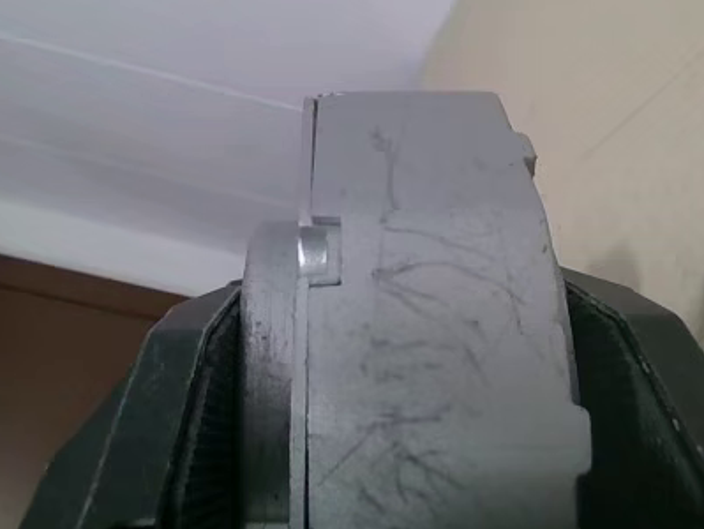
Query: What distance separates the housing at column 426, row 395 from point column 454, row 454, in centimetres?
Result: 0.6 centimetres
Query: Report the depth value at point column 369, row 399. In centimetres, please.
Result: 7.0 centimetres
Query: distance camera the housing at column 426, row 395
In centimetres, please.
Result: 7.0 centimetres
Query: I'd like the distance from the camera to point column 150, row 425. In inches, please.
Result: 2.6 inches
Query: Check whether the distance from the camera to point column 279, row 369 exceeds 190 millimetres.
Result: No
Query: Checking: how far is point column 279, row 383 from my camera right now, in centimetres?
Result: 8.2 centimetres
